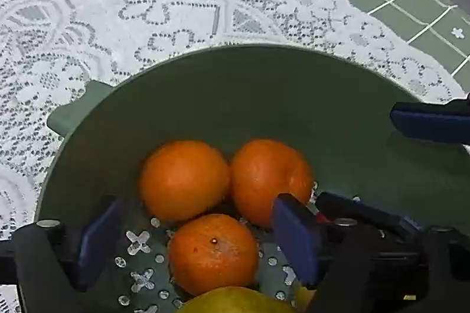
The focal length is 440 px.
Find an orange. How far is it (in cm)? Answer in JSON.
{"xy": [211, 252], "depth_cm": 19.4}
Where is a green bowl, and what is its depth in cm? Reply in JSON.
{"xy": [316, 103], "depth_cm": 23.3}
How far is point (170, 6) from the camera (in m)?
0.375
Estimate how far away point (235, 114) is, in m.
0.237
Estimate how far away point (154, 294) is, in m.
0.214
